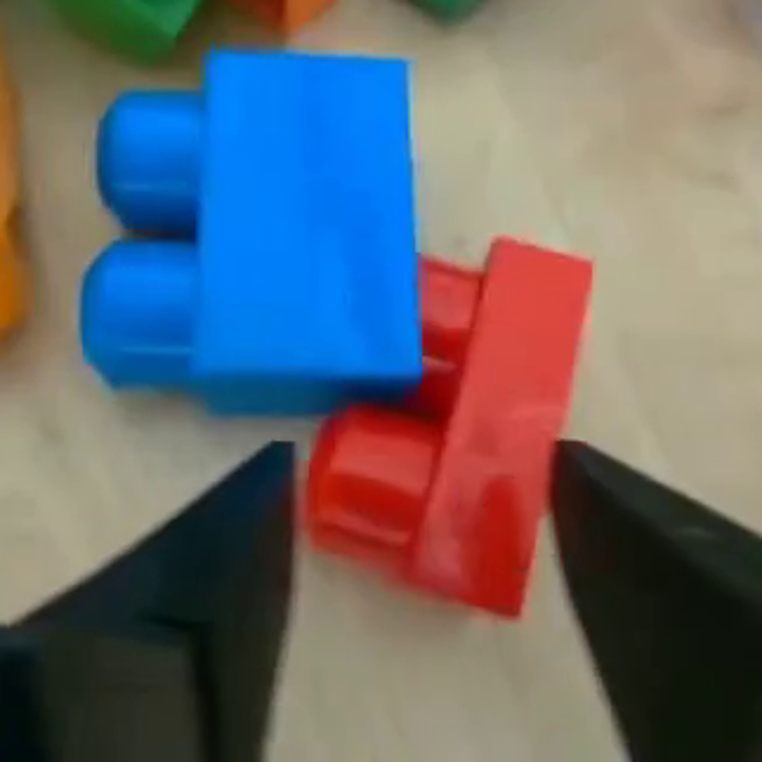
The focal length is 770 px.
<question>how far is the glossy red brick away from the gripper tips</question>
<answer>about 1.4 centimeters</answer>
